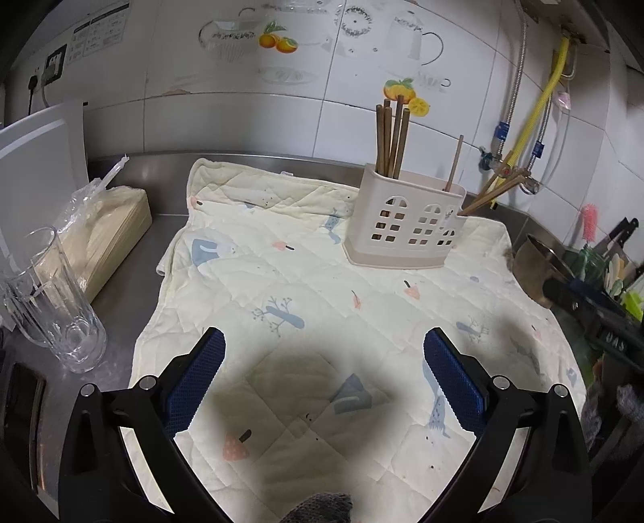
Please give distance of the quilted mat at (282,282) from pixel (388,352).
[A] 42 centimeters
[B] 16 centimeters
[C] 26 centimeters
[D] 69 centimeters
B
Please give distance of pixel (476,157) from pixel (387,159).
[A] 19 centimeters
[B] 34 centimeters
B
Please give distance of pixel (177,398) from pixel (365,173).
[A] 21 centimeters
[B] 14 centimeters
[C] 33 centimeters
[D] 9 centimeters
C
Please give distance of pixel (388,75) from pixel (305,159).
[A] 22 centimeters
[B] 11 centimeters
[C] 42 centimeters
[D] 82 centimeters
A
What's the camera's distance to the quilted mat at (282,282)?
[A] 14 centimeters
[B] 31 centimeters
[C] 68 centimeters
B
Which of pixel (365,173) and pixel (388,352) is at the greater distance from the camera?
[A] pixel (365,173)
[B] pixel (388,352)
A
